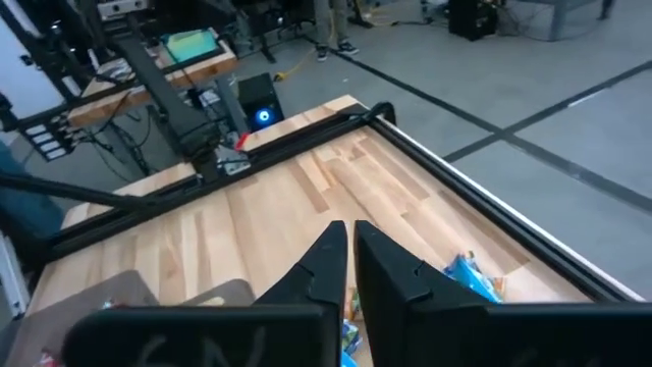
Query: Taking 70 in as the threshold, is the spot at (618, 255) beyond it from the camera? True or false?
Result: False
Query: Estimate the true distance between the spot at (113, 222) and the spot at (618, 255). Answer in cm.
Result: 167.5 cm
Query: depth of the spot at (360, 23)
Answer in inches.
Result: 184.4 in
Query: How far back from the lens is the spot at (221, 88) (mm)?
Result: 1630 mm
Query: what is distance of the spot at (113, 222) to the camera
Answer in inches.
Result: 26.8 in
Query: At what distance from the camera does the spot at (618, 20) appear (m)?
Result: 2.783 m
